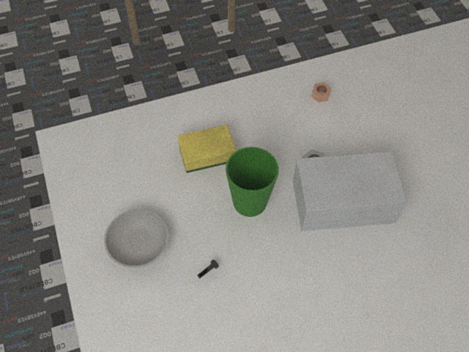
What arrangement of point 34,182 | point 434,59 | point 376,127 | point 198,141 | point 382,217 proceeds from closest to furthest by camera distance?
point 382,217 → point 198,141 → point 376,127 → point 434,59 → point 34,182

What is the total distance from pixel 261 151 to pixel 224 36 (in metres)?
1.47

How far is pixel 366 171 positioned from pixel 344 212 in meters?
0.08

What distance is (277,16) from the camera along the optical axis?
2.31m

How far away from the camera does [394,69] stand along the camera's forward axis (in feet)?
3.63

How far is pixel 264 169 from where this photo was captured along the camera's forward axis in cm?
91.0

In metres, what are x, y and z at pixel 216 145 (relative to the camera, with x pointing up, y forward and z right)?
(0.052, 0.965, -0.030)

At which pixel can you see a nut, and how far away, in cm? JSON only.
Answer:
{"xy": [319, 95], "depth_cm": 104.7}

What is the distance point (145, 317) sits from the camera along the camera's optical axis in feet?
2.78

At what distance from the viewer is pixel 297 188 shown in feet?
3.05

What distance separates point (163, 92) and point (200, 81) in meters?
0.14

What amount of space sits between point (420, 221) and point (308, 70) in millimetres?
365

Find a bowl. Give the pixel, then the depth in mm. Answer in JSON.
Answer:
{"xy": [135, 238], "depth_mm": 909}

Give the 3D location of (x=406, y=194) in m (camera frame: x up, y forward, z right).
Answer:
(-0.032, 0.960, 0.290)

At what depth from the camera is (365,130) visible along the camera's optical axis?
1.03 m

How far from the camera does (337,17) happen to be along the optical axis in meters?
2.32

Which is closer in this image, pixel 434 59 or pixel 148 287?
pixel 148 287

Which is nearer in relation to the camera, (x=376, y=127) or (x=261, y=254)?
(x=261, y=254)

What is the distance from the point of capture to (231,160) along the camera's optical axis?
2.878ft
